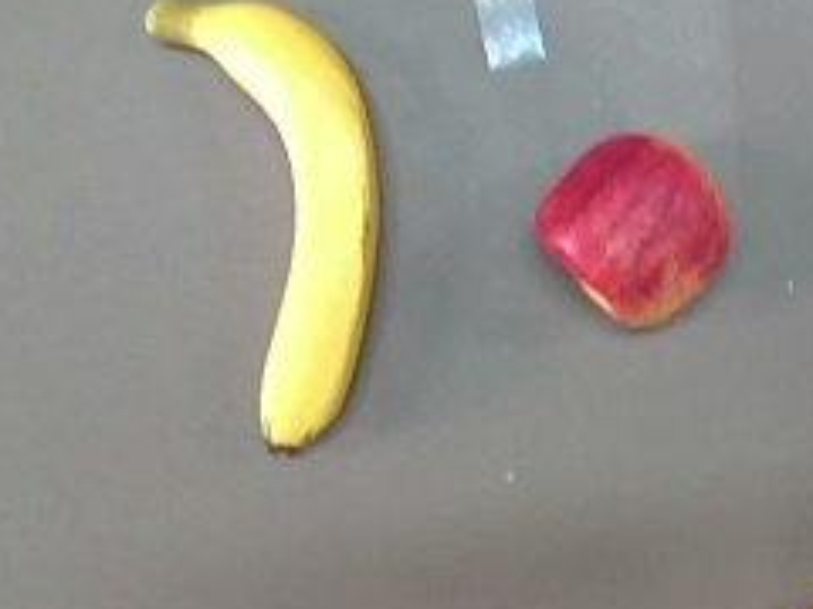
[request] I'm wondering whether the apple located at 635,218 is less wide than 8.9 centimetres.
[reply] yes
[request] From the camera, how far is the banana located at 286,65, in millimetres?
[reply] 521 millimetres
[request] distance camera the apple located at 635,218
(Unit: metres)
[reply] 0.51 metres
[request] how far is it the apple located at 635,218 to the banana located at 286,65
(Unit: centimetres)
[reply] 15 centimetres
